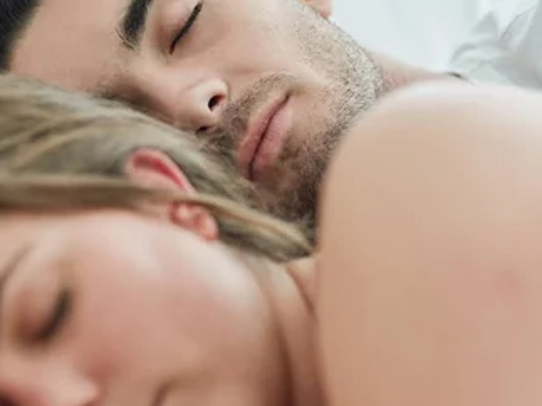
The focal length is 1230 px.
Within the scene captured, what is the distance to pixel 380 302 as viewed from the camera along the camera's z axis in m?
0.64

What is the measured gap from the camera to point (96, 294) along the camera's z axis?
2.24 feet

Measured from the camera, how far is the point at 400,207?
639 millimetres

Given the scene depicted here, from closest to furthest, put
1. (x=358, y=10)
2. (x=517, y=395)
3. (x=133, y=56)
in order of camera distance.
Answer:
1. (x=517, y=395)
2. (x=133, y=56)
3. (x=358, y=10)

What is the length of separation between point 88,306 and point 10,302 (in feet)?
0.14

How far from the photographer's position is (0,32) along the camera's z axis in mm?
1259

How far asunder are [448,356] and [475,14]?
1.16m

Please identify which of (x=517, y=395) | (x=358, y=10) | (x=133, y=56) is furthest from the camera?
(x=358, y=10)

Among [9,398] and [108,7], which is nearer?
[9,398]

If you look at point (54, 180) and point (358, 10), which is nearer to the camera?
point (54, 180)

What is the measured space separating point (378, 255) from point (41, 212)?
20 cm

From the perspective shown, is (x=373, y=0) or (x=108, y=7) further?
(x=373, y=0)

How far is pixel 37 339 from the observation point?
681 mm

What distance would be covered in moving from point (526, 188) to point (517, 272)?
44mm

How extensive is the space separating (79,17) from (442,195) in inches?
25.5

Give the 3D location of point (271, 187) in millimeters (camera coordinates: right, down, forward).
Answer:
(0, -15, 1126)

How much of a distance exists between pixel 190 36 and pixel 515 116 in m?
0.57

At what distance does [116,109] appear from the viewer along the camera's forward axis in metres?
0.88

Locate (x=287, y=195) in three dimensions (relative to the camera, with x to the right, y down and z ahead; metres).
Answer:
(0.02, -0.01, 1.13)

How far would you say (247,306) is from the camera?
733 millimetres

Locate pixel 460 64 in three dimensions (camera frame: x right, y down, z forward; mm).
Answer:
(217, -159, 1426)

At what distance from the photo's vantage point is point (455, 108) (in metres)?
0.66

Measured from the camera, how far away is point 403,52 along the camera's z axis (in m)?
1.63
